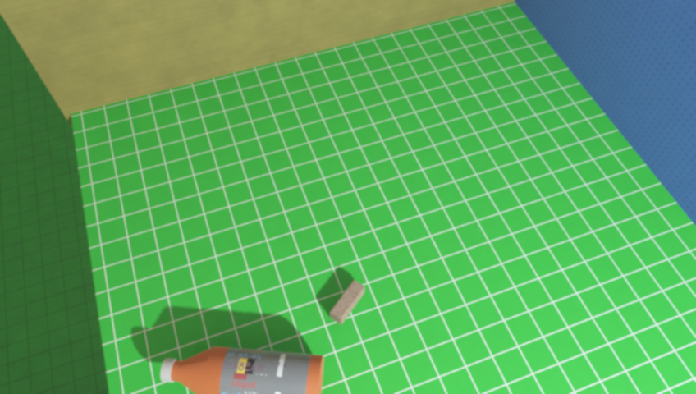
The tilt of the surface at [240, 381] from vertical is 66 deg.
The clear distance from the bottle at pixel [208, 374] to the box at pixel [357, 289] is 6.2 centimetres.
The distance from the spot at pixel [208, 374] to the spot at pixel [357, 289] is 23.8 centimetres.
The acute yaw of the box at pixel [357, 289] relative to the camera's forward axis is 34 deg.
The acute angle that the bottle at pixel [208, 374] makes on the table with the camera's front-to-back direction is 86 deg.
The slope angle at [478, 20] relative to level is 0 deg.
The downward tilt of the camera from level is 57 deg.
